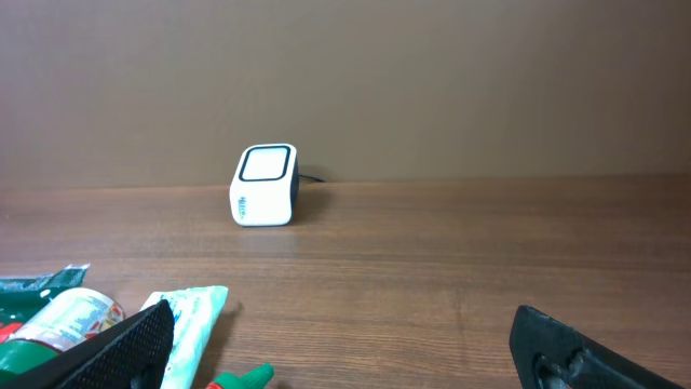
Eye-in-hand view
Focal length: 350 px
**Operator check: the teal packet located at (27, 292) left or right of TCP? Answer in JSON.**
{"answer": "left"}

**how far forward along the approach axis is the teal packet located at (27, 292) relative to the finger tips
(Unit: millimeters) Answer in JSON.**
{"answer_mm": 222}

